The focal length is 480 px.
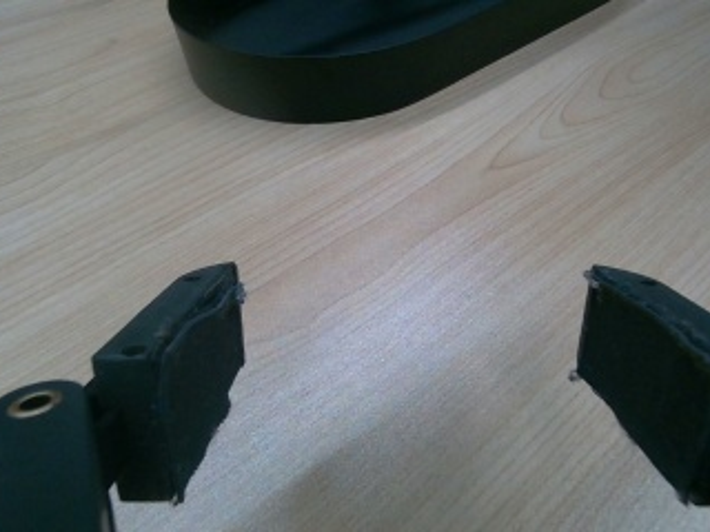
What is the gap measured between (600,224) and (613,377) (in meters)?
0.099

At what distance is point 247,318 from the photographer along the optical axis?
152 mm

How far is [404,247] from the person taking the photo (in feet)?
0.549

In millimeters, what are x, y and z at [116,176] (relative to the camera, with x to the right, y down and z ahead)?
(-98, -37, 201)

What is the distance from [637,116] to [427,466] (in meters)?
0.179

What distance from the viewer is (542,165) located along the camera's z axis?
0.190 metres

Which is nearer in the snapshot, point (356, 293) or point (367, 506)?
point (367, 506)

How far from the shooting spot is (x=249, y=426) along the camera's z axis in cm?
13.0

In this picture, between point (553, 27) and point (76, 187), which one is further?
point (553, 27)

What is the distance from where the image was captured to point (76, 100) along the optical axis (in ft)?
0.789

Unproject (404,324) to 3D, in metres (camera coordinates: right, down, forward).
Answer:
(0.015, 0.018, 0.147)

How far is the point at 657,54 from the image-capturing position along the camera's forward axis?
0.238 metres

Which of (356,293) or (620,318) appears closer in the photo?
(620,318)

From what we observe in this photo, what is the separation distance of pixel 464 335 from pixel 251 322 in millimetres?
66

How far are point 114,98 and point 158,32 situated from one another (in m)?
0.069

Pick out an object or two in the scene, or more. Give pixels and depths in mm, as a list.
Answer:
- table (396, 222): 175 mm

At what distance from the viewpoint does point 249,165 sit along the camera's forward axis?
0.659ft

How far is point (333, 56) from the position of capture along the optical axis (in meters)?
0.193
